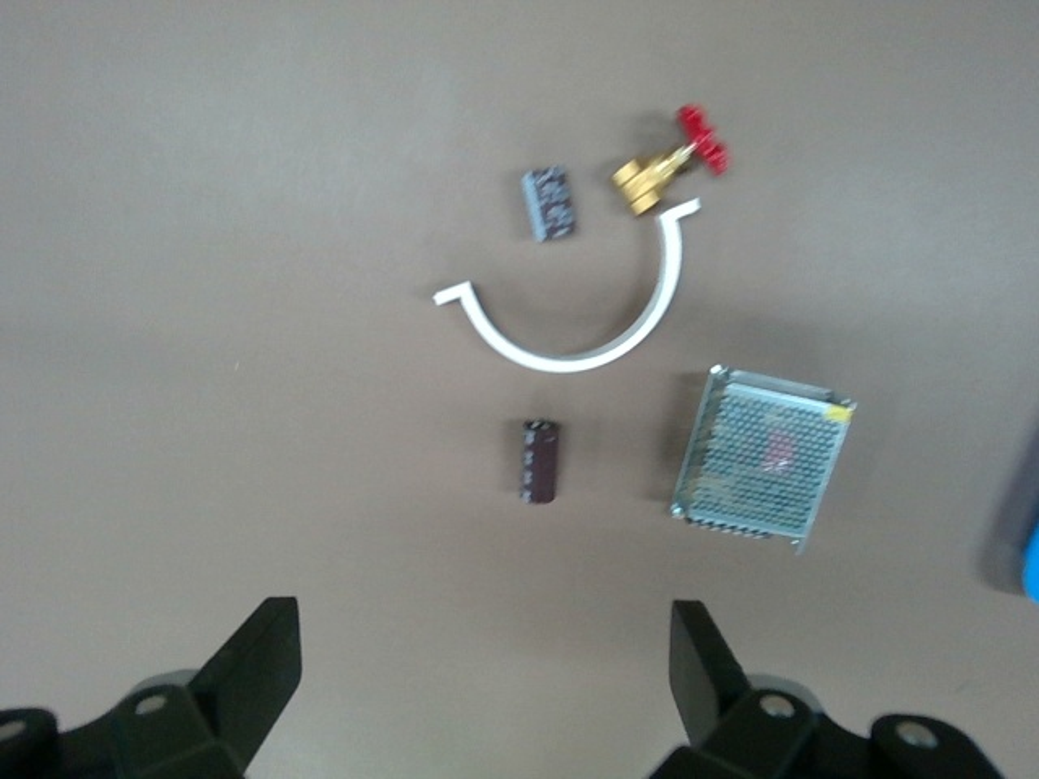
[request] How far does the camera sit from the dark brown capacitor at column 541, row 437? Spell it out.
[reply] Forty-nine centimetres.
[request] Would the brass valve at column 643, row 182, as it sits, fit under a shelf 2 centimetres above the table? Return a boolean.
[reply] False
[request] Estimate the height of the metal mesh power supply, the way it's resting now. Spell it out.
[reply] Four centimetres.
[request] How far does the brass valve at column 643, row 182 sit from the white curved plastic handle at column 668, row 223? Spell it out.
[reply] Three centimetres.
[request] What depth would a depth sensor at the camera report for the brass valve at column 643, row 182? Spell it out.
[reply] Forty-four centimetres.
